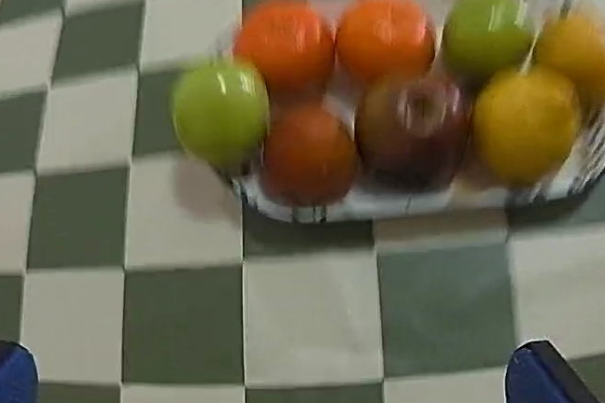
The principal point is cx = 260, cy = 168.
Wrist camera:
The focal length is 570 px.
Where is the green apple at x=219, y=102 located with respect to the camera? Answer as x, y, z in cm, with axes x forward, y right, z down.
[31.0, -2.6, -4.1]
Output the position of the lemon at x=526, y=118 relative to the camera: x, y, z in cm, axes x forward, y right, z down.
[27.7, 13.5, -3.0]
